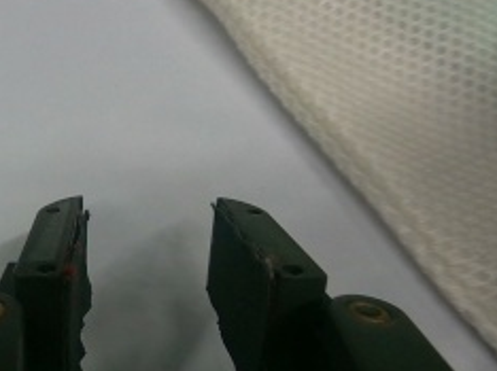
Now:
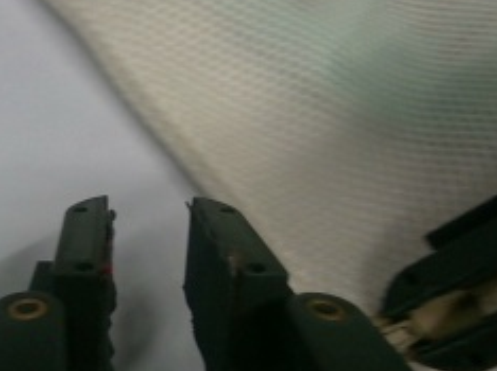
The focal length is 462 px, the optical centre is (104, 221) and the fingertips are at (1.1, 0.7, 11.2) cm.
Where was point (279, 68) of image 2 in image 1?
[438, 46]
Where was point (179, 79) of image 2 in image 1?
[323, 57]
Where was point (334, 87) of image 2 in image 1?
out of view
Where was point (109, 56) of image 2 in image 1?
[245, 32]
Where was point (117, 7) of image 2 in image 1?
out of view
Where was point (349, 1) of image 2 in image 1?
out of view
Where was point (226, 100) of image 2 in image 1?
[376, 80]
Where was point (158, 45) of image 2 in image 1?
[300, 21]
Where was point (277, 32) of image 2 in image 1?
[435, 7]
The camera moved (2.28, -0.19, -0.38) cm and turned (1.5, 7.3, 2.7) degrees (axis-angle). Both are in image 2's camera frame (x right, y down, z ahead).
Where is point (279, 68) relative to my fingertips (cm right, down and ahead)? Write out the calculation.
In image 1: (438, 46)
Lens distortion: small
Without the rotation = (438, 46) rotated by (-1.5, -7.3, -2.7) degrees = (346, 60)
Shift in x = 346 − 279 = 67 px
Pixels from centre = 346 − 104 = 242 px
Depth = (focal length × move right − pixels from centre × move ahead) ÷ shift = (462 × 2.28 − 242 × (-0.38)) ÷ 67 = (1053.36 − (-91.96)) ÷ 67 = 1145.32 ÷ 67 = 17.1 cm
Right of the camera = (x − centre x) × depth ÷ focal length = (279 − 104) × 17.1 ÷ 462 = 6.5 cm
Down from the camera = (y − centre y) × depth ÷ focal length = (68 − 221) × 17.1 ÷ 462 = -5.7 cm
From the fingertips = (right, down, depth) − fingertips = (6.5, -5.7, 17.1) − (1.1, 0.7, 11.2) = (5.4, -6.4, 5.9) cm
Between the fingers? no
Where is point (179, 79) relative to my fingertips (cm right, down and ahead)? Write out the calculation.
In image 1: (323, 57)
Lens distortion: small
Without the rotation = (323, 57) rotated by (-1.5, -7.3, -2.7) degrees = (246, 70)
Shift in x = 246 − 179 = 67 px
Pixels from centre = 246 − 104 = 142 px
Depth = (focal length × move right − pixels from centre × move ahead) ÷ shift = (462 × 2.28 − 142 × (-0.38)) ÷ 67 = (1053.36 − (-53.96)) ÷ 67 = 1107.32 ÷ 67 = 16.5 cm
Right of the camera = (x − centre x) × depth ÷ focal length = (179 − 104) × 16.5 ÷ 462 = 2.7 cm
Down from the camera = (y − centre y) × depth ÷ focal length = (79 − 221) × 16.5 ÷ 462 = -5.1 cm
From the fingertips = (right, down, depth) − fingertips = (2.7, -5.1, 16.5) − (1.1, 0.7, 11.2) = (1.6, -5.8, 5.3) cm
Between the fingers? no
